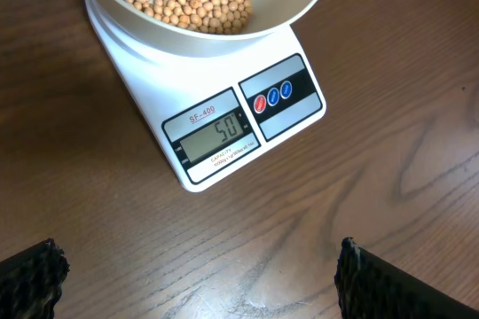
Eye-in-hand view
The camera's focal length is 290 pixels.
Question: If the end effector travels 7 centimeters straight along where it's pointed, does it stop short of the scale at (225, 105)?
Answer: yes

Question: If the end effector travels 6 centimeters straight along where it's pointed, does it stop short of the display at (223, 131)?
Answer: yes

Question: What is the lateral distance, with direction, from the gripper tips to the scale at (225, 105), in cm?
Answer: right by 1.8

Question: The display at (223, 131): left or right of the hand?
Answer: right

